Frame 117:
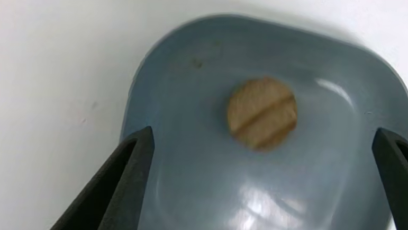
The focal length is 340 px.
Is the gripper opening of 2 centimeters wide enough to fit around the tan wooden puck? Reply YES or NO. NO.
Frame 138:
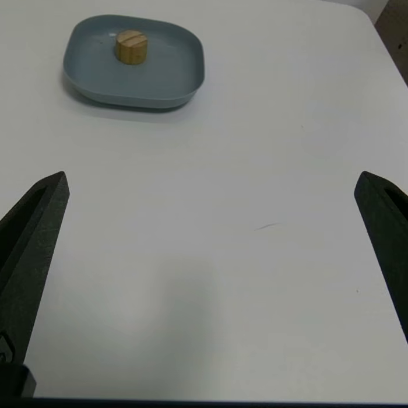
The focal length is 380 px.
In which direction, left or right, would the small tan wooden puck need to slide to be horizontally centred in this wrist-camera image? Right.
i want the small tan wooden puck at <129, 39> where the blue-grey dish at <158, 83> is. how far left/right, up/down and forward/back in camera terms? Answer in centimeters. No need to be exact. 3 centimeters to the right; 5 centimeters down; 0 centimeters back.
